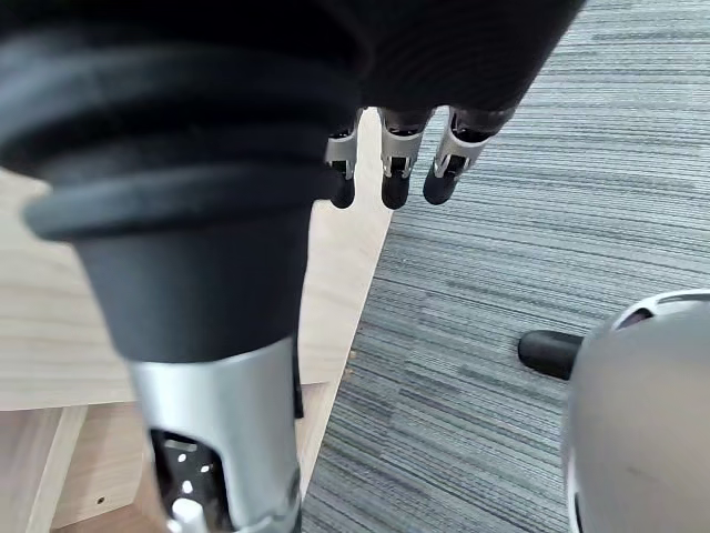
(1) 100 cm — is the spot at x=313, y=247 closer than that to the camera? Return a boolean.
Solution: True
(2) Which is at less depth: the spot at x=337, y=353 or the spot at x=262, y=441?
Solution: The spot at x=262, y=441
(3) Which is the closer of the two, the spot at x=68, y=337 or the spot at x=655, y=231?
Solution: The spot at x=68, y=337
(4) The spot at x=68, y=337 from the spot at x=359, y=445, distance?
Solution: 51.9 cm
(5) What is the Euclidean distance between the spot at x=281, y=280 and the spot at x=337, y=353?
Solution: 56.2 cm
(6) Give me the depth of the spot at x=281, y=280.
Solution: 6.5 cm
